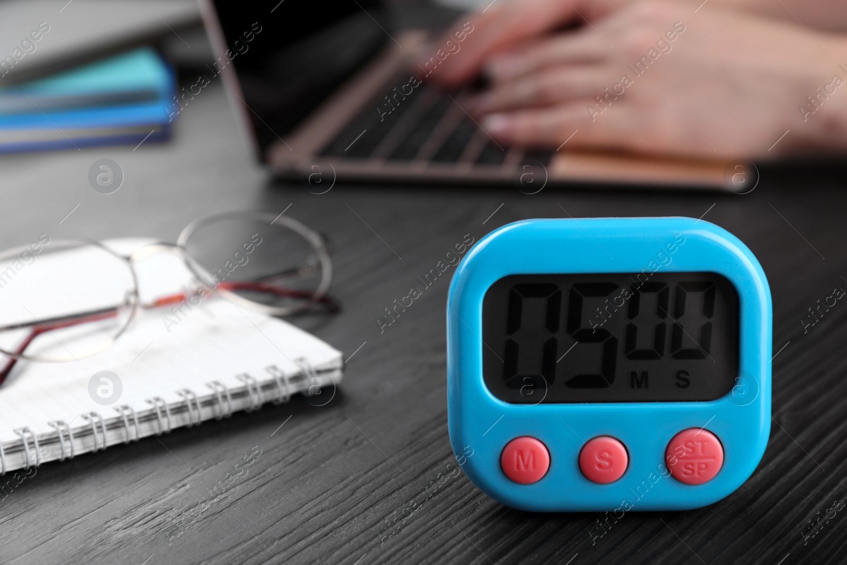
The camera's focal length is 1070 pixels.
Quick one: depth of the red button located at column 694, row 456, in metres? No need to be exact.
Its depth is about 0.22 m.

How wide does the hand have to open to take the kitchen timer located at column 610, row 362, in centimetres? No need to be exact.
7 cm wide.

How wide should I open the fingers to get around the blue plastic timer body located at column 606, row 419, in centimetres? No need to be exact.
That'd be about 7 cm.

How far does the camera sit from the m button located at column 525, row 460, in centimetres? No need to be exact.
Somewhere near 22 cm.

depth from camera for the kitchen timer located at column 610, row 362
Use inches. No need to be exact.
Depth: 9 in.

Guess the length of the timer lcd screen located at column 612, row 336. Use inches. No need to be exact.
That's around 2 in.

